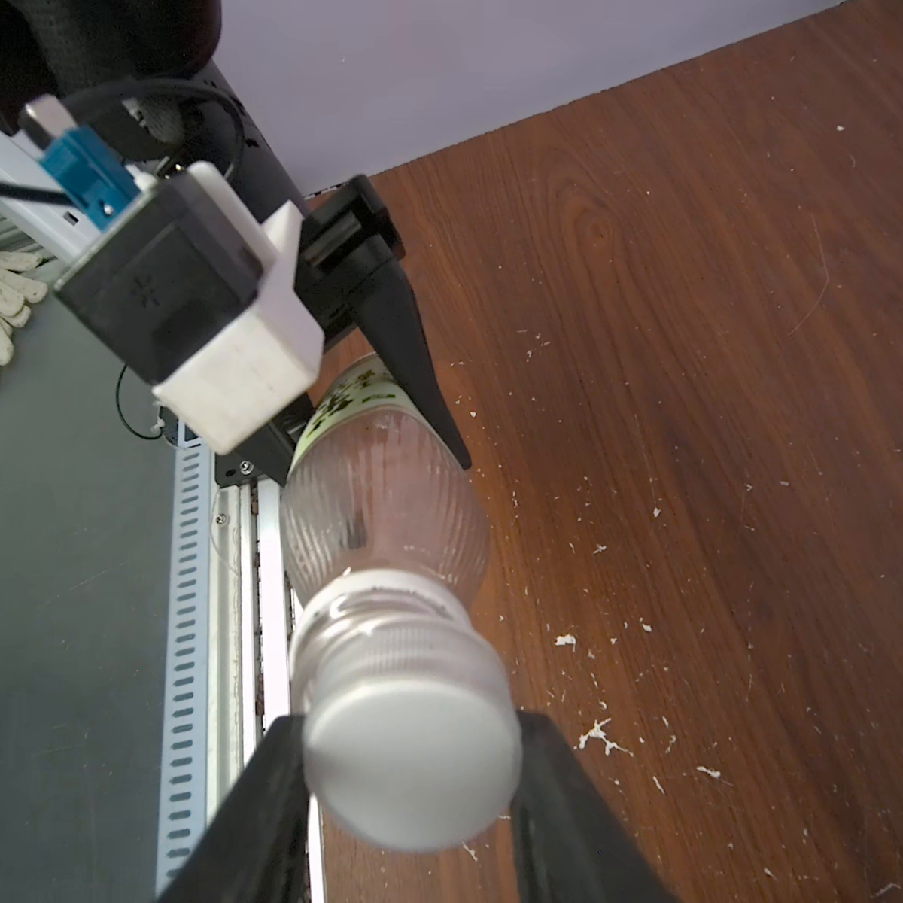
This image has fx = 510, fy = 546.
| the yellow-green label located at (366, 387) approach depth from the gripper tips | 10 centimetres |
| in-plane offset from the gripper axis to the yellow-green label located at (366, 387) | left 1 centimetre / up 3 centimetres |
